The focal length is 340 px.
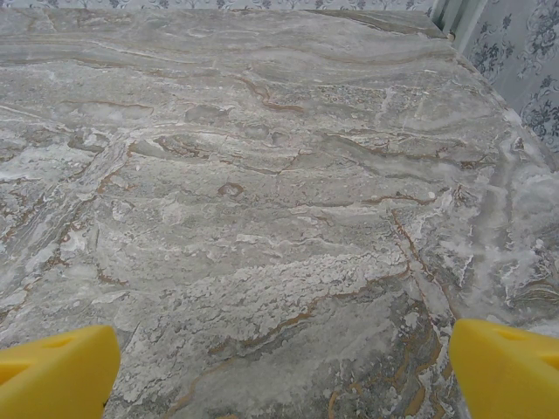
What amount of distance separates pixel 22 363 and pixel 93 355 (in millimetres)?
15

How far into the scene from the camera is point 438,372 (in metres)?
0.15

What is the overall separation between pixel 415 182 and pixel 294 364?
0.14 metres

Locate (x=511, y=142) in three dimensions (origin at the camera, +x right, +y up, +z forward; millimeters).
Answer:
(171, 50, 251)

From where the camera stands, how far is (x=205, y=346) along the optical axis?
14.8cm

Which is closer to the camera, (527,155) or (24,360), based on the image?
(24,360)

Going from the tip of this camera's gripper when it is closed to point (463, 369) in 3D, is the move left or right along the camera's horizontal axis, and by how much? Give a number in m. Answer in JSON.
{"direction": "right", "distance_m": 0.047}

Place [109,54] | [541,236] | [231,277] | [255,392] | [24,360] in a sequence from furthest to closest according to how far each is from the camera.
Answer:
[109,54] > [541,236] > [231,277] > [255,392] > [24,360]

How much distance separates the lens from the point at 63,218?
7.33 inches

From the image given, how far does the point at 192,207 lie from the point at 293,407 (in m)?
0.12

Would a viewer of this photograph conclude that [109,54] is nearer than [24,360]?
No

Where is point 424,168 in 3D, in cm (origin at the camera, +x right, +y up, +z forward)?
(9.7, 2.8, 22.8)

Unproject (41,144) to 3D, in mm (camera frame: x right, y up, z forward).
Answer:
(-157, 43, 221)

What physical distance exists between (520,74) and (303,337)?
1.199ft

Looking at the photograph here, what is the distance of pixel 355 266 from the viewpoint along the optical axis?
178 mm

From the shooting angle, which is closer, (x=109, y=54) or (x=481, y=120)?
(x=481, y=120)

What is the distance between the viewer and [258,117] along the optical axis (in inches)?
9.91

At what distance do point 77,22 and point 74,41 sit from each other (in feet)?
0.13

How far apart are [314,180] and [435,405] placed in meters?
0.13

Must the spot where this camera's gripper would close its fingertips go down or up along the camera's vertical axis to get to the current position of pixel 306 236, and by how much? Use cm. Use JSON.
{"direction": "up", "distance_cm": 2.1}

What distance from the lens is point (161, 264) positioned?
0.565 ft

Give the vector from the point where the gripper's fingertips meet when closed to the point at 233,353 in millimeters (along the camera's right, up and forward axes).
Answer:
(-21, -27, 54)

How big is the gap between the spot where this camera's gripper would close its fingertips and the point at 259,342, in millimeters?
63

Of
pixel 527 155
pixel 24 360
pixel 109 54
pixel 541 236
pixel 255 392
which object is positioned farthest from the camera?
pixel 109 54

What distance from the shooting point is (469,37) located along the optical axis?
415 millimetres

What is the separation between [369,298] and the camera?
16.7 cm

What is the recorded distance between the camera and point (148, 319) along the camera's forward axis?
15.5 centimetres
